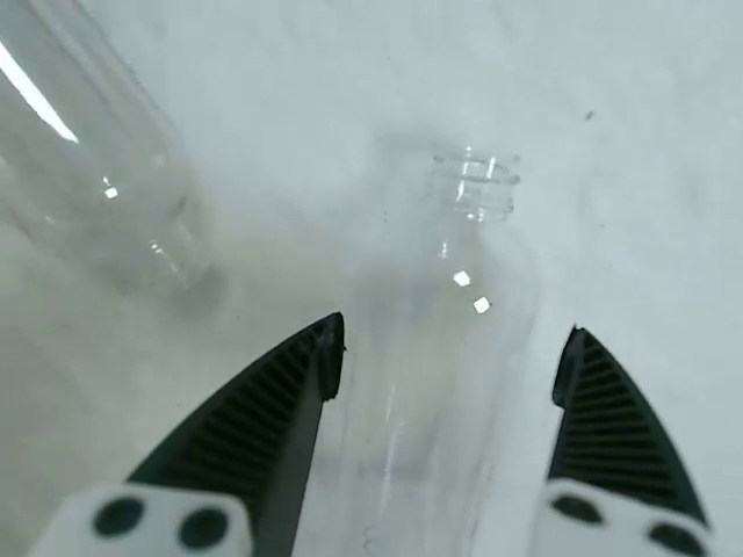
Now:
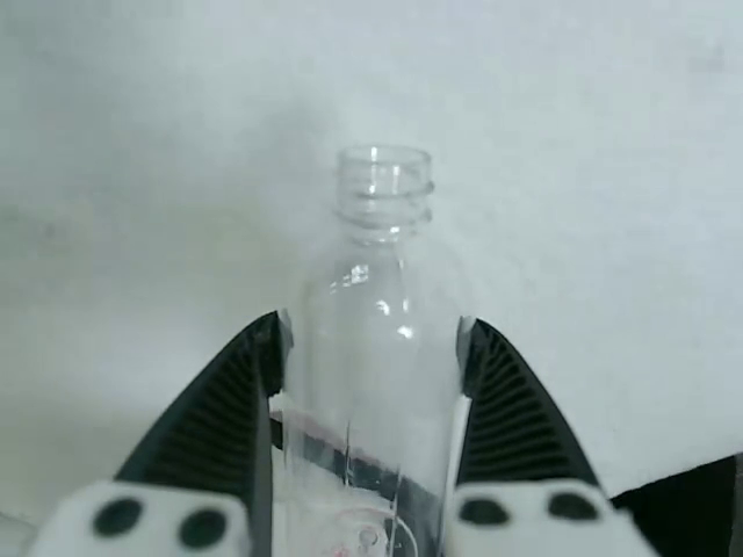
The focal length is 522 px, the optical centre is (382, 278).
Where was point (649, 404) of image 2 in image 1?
out of view
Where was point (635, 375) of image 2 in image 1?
out of view
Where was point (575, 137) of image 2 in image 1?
out of view
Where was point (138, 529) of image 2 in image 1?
on the gripper
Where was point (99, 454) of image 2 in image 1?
out of view
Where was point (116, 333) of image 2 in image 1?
out of view
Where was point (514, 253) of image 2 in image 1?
out of view
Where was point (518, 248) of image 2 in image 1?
out of view
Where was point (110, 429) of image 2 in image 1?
out of view
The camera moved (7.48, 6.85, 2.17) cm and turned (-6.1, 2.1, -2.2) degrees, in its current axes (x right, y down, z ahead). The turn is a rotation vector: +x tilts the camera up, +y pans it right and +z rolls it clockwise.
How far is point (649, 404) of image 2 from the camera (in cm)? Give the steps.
Match in image 1: out of view, so can't triangulate
Depth ≈ 20.4 cm
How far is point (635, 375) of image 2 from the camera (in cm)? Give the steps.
Match in image 1: out of view, so can't triangulate
Depth ≈ 19.6 cm
